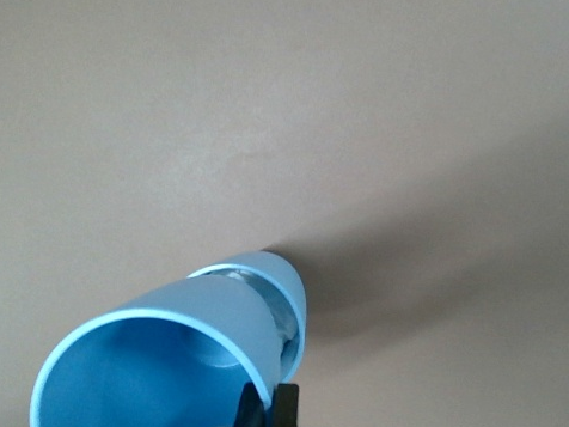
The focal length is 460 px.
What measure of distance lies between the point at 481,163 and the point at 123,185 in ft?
0.853

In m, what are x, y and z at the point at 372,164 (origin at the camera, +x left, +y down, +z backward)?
(-0.062, -0.034, -0.329)

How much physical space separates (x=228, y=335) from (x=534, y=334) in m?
0.277

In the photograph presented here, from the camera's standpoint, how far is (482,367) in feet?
1.088

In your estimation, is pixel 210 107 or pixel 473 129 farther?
pixel 210 107

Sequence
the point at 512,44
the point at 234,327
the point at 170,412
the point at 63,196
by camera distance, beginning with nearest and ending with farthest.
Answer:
the point at 234,327 → the point at 170,412 → the point at 512,44 → the point at 63,196

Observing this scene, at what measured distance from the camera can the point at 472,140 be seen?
0.319 meters

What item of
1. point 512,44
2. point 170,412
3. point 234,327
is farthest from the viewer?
point 512,44

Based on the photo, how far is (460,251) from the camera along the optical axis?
327 mm

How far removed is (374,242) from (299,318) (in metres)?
0.101

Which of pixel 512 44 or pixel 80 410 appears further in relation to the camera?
pixel 512 44

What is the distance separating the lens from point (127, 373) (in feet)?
0.615

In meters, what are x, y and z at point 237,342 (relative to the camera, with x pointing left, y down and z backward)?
(0.014, 0.040, -0.141)

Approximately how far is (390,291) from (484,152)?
4.66 inches

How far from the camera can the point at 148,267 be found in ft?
1.166

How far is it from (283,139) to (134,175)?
0.115 metres

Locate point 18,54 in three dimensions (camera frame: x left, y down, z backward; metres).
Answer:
(0.195, -0.116, -0.353)

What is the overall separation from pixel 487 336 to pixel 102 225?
30.1 cm

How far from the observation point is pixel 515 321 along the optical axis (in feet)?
1.070

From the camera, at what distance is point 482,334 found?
12.98 inches

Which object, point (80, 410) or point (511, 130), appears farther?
point (511, 130)

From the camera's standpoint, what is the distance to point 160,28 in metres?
0.339

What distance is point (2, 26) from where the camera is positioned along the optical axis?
35.3 cm
